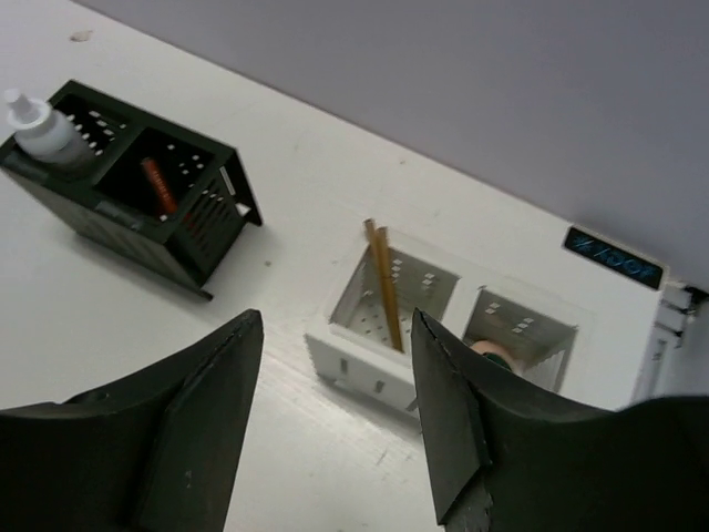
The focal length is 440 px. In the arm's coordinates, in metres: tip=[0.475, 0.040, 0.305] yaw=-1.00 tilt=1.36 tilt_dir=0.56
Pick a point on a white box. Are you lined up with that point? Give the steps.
White box: at (346, 359)
Going straight down, the gripper lands at: (343, 430)
Offset right in the picture ≈ 0.002 m
Offset up in the picture ≈ 0.036 m
Picture right, in the arm's axes = (cos(yaw), sin(yaw)) = (cos(-1.00), sin(-1.00)) = (0.540, -0.841)
Picture up, in the arm's axes = (-sin(yaw), cos(yaw)) = (0.841, 0.540)
Move = offset right × picture right + offset up × picture up = 0.002 × (0.540, -0.841) + 0.036 × (0.841, 0.540) = (0.031, 0.018) m
New position = tip + move = (0.475, 0.040) + (0.031, 0.018) = (0.506, 0.058) m
Distance to move = √(0.031² + 0.018²) = 0.036 m
Lined up (within 0.02 m)? 0.036 ≥ 0.02, so no
